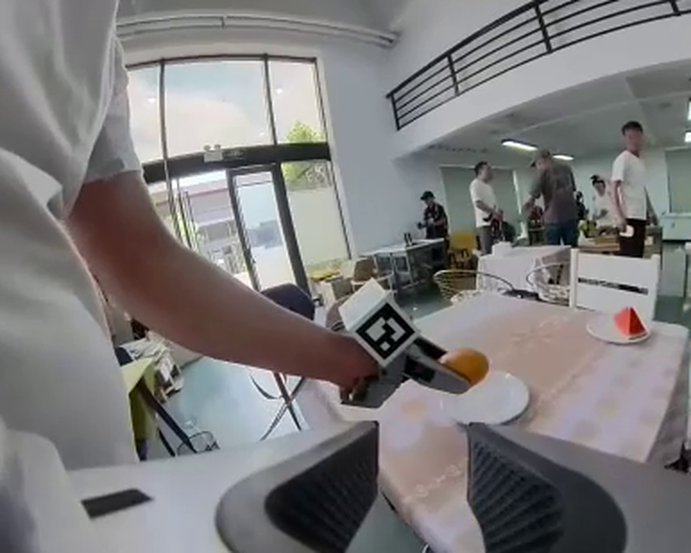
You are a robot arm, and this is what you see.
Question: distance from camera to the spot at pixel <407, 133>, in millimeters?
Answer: 4301 mm.

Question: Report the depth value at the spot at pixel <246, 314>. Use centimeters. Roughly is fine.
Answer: 29 cm.

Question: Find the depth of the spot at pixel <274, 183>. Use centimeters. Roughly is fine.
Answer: 425 cm.

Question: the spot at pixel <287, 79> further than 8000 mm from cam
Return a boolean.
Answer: False

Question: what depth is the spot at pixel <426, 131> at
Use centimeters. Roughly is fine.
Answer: 393 cm.

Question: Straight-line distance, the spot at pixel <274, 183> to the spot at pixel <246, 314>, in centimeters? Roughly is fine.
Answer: 434 cm.

